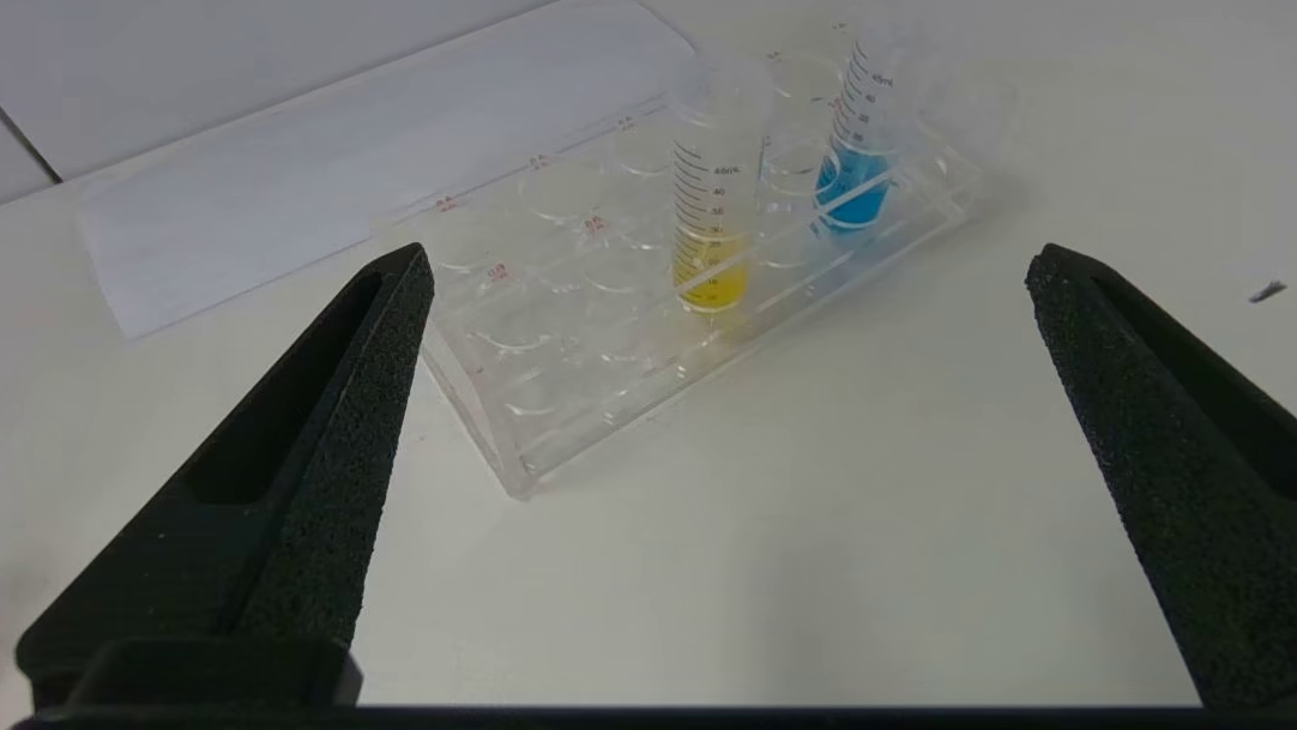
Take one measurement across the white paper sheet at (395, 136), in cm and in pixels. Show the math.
Physical size ≈ 30.6 cm
Endpoints: (95, 267), (660, 22)
Size in the image = √((660 − 95)² + (267 − 22)²) = 616 px
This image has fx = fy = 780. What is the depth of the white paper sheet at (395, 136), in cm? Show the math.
Distance from the camera = focal length × physical size ÷ size in the image = 780 × 30.6 ÷ 616 = 38.7 cm
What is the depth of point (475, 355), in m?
0.310
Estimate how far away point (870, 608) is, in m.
0.260
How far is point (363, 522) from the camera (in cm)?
9.4
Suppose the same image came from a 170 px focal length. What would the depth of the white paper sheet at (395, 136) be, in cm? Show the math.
Distance from the camera = focal length × physical size ÷ size in the image = 170 × 30.6 ÷ 616 = 8.4 cm
